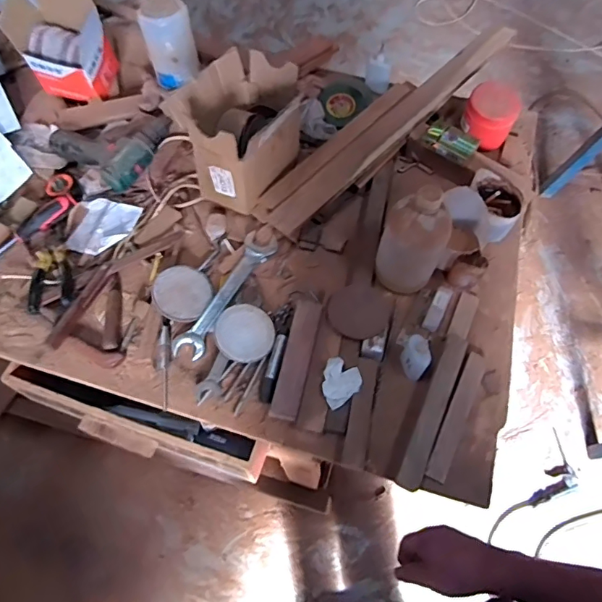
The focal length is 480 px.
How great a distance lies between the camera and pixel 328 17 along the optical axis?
2.15 meters

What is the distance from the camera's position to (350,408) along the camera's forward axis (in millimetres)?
701

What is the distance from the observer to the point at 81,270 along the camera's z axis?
818mm

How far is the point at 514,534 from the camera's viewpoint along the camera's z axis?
1.22 m

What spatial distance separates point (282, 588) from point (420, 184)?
3.324 feet

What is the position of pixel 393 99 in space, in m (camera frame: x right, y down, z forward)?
(0.180, -0.391, 0.933)

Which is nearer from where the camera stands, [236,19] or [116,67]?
[116,67]

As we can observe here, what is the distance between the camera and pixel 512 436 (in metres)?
1.35

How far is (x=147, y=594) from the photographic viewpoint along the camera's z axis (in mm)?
1162

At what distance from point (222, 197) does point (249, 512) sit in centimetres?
85.9

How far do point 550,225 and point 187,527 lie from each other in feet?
4.96

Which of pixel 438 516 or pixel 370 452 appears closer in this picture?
pixel 370 452

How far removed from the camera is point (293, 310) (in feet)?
2.60

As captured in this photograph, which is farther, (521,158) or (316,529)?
(316,529)

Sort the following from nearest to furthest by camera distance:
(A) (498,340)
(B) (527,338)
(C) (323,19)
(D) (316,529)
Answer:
1. (A) (498,340)
2. (D) (316,529)
3. (B) (527,338)
4. (C) (323,19)

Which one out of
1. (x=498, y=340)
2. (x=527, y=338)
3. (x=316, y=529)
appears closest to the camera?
(x=498, y=340)

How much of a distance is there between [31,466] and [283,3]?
208.4cm

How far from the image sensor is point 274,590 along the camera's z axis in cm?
119.2

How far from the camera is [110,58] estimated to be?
3.189ft

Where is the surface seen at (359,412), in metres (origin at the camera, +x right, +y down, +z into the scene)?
(0.086, 0.162, 0.702)

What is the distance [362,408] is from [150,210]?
512 millimetres

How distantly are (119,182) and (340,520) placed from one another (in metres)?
0.97

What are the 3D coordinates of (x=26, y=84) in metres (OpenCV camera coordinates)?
(-0.575, -0.454, 1.007)
